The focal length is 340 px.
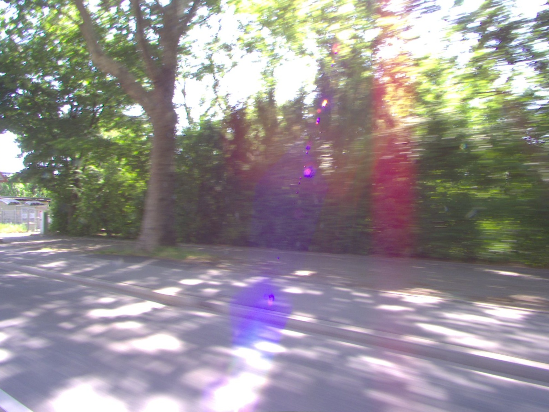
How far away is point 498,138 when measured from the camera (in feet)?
26.6

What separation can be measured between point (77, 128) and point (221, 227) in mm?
10921

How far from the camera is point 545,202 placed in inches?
301

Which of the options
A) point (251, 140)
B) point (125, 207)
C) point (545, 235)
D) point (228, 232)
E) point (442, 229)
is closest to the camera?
point (545, 235)

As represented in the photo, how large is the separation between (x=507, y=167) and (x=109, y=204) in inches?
712

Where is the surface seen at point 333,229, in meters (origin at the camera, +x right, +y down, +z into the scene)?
(2.06, 0.80, 11.60)

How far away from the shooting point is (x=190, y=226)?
14.8m

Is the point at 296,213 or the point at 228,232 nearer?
the point at 296,213

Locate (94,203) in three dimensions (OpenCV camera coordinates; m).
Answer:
(-9.91, -0.13, 18.96)

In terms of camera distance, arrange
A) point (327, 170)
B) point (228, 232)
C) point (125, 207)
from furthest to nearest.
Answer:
point (125, 207) > point (228, 232) > point (327, 170)

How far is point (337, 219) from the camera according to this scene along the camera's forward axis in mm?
10595

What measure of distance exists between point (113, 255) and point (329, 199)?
716cm

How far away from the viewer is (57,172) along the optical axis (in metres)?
20.5

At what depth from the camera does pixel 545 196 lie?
7342mm

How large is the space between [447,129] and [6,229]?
30.3 meters

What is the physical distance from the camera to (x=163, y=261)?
366 inches

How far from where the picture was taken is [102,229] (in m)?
21.8

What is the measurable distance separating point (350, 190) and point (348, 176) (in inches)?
18.8

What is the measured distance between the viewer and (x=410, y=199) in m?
9.15

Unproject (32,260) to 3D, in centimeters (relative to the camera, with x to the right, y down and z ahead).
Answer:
(-745, 160, 1063)

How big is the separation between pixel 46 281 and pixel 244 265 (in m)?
4.61

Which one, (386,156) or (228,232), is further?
(228,232)

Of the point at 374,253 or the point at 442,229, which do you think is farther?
the point at 374,253
